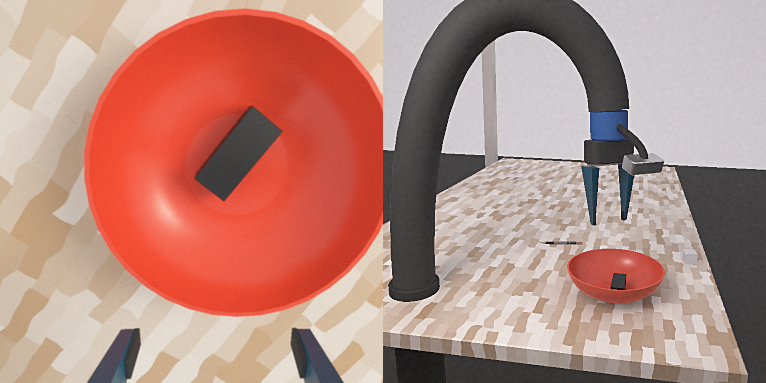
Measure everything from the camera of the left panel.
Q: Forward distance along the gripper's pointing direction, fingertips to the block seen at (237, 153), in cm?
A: 9.7 centimetres
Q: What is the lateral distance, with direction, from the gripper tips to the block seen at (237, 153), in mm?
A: 14 millimetres to the right
